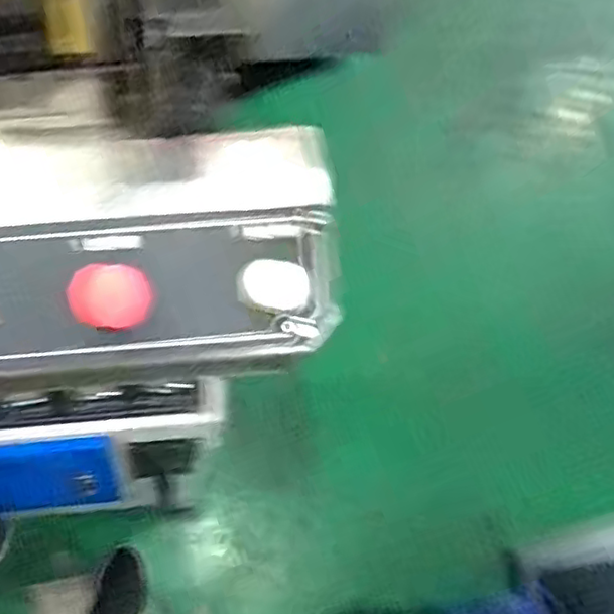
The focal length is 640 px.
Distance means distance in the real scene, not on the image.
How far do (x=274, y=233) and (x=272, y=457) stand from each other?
92.3 cm

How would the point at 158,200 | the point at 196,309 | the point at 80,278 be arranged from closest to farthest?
the point at 80,278
the point at 158,200
the point at 196,309

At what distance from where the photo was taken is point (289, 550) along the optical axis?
122.4 cm

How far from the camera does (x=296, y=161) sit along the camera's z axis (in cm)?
46.4

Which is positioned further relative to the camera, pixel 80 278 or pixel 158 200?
pixel 158 200

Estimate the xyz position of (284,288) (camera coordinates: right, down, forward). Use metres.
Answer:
(-0.019, -0.010, 0.440)

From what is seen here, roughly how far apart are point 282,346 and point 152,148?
0.165 meters

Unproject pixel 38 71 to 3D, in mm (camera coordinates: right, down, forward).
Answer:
(-193, -167, 457)

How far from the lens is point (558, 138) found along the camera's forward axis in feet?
6.103

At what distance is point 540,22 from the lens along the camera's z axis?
2.032 metres

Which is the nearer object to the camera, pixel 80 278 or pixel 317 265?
pixel 80 278

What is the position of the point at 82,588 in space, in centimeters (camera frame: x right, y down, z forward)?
(-42.8, 54.0, 110.7)

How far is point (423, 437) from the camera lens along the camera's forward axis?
4.371 ft

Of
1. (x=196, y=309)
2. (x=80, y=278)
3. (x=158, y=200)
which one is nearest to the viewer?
(x=80, y=278)

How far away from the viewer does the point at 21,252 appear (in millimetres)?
407

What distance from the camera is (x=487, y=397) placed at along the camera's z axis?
1.340 meters

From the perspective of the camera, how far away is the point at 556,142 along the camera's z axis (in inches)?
73.91

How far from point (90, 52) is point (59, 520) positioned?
941 millimetres

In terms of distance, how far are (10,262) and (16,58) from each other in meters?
0.144

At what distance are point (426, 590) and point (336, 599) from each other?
0.532 feet

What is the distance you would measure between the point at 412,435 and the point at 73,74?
1.038 metres

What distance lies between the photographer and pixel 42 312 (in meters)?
0.410
